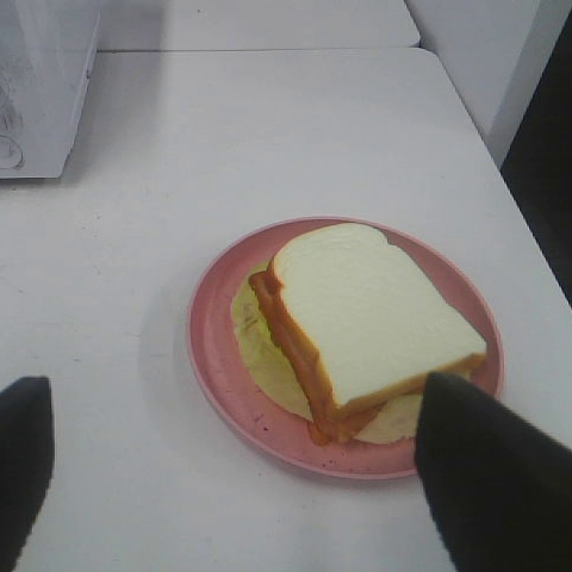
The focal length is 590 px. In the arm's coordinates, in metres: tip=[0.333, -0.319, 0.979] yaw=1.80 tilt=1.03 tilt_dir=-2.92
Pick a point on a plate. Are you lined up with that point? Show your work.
Plate: at (213, 346)
Going straight down, the gripper lands: below the picture
Gap right in the picture ≈ -0.008 m
Gap up in the picture ≈ 0.161 m
Picture right, in the arm's axes = (cos(yaw), sin(yaw)) = (cos(1.80), sin(1.80)) = (-0.227, 0.974)
Picture up, in the arm's axes = (-sin(yaw), cos(yaw)) = (-0.974, -0.227)
Move = gap right × picture right + gap up × picture up = -0.008 × (-0.227, 0.974) + 0.161 × (-0.974, -0.227) = (-0.155, -0.044) m
Target = tip + move = (0.333, -0.319) + (-0.155, -0.044) = (0.178, -0.363) m
Length of the move = √((-0.155)² + (-0.044)²) = 0.161 m
Lined up (within 0.02 m)? 0.161 ≥ 0.02, so no
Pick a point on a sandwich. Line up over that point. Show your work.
Sandwich: at (367, 323)
Going straight down, the gripper lands: below the picture
Gap right in the picture ≈ 0.090 m
Gap up in the picture ≈ 0.151 m
Picture right, in the arm's axes = (cos(yaw), sin(yaw)) = (cos(1.80), sin(1.80)) = (-0.227, 0.974)
Picture up, in the arm's axes = (-sin(yaw), cos(yaw)) = (-0.974, -0.227)
Move = gap right × picture right + gap up × picture up = 0.090 × (-0.227, 0.974) + 0.151 × (-0.974, -0.227) = (-0.168, 0.053) m
Target = tip + move = (0.333, -0.319) + (-0.168, 0.053) = (0.165, -0.266) m
Length of the move = √((-0.168)² + 0.053²) = 0.176 m
Lined up already (within 0.02 m)? 0.176 ≥ 0.02, so no
